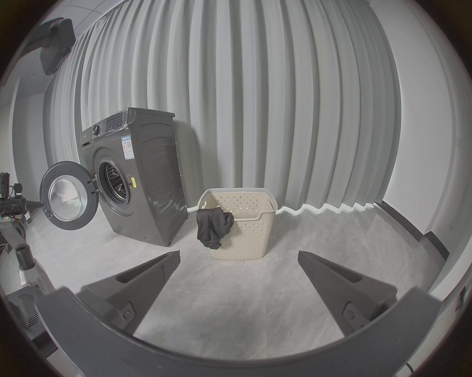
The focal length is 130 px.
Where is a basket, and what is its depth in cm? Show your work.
Location: (253, 207)
Edges: (237, 188), (237, 259)
Size in the image = 259 − 188 = 71 px
True size ≈ 42.8 cm
Depth = focal length × true size ÷ size in the image = 130 × 42.8 ÷ 71 = 78.4 cm
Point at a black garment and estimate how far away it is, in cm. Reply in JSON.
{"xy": [215, 223], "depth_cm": 53.1}
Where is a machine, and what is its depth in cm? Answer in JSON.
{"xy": [128, 170], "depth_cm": 52.7}
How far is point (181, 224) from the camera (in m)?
0.972
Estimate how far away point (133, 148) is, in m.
0.478
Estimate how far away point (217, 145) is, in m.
1.023
